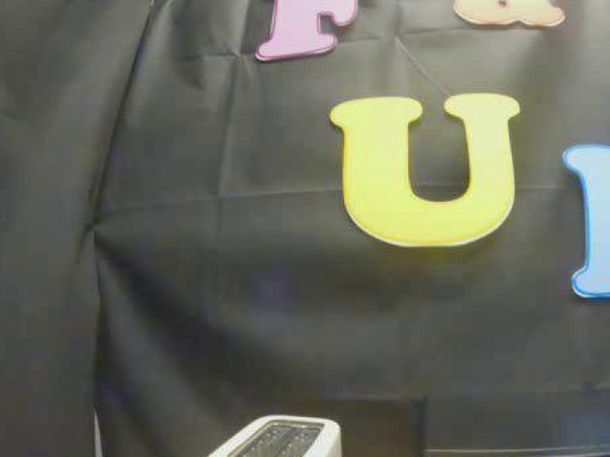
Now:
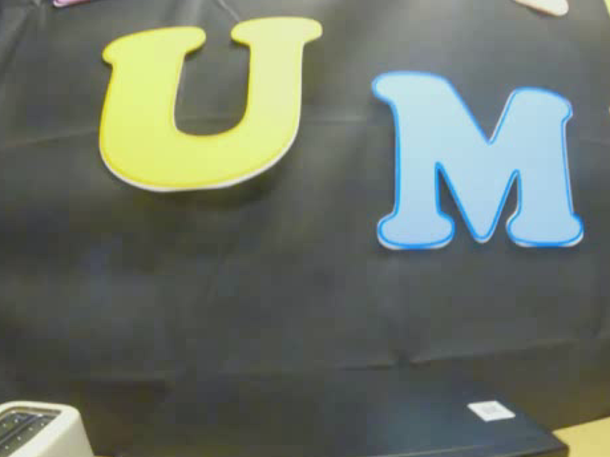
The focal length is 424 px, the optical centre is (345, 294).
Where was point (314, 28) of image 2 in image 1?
[513, 105]
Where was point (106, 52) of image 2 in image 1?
[333, 115]
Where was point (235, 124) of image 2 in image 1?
[463, 192]
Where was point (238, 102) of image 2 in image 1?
[462, 173]
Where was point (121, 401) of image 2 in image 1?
[351, 419]
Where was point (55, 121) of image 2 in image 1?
[292, 175]
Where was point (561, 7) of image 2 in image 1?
out of view
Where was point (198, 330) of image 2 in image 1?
[430, 360]
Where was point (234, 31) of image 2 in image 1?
[446, 104]
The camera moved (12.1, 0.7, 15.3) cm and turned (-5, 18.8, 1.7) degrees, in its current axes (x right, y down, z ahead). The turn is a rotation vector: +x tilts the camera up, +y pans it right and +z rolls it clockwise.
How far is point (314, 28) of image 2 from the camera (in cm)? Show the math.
In image 1: (513, 105)
Lens distortion: too large to triangulate
Depth ~ 57.9 cm
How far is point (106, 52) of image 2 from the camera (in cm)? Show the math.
In image 1: (333, 115)
Lens distortion: too large to triangulate
Depth ~ 52.9 cm
